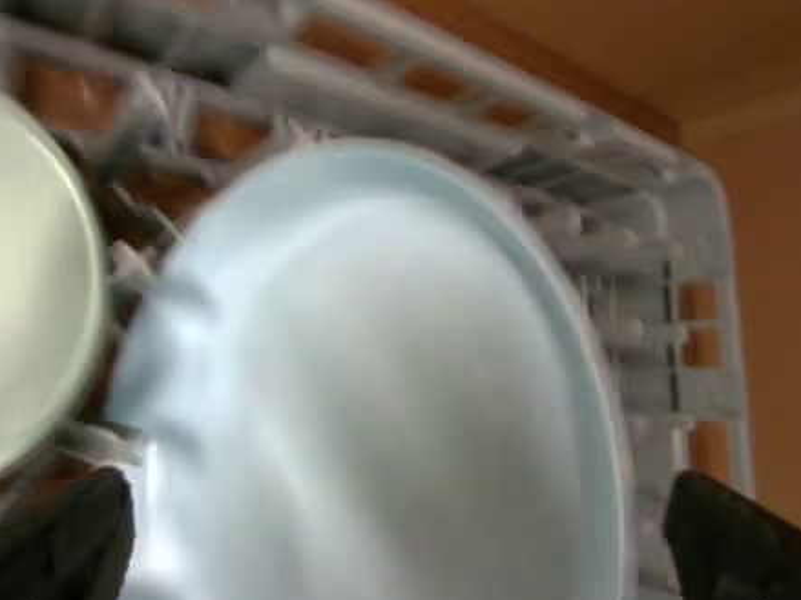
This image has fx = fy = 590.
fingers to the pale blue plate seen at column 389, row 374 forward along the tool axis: 8 cm
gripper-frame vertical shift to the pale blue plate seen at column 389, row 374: 3 cm down
